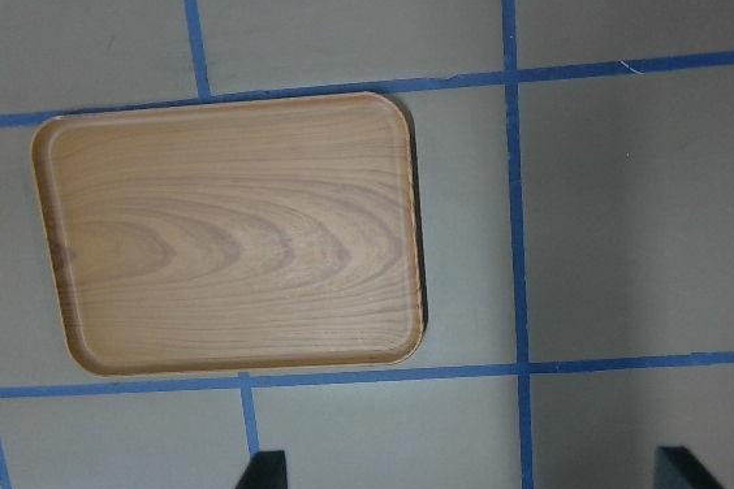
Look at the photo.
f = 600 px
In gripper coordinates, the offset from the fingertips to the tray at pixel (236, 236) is 6.7 in to the left, 1.1 in up and 13.7 in forward.
